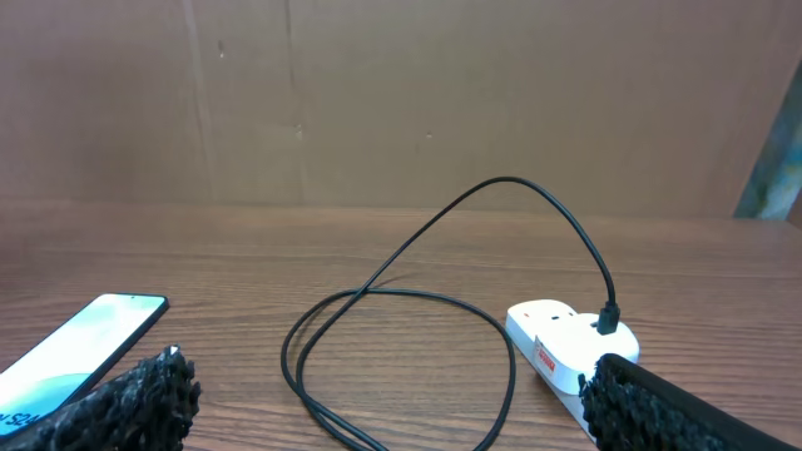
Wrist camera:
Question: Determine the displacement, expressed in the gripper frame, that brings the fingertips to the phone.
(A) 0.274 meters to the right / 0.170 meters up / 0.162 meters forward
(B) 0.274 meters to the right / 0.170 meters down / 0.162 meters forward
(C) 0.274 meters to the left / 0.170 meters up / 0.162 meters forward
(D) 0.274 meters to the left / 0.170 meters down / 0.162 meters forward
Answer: D

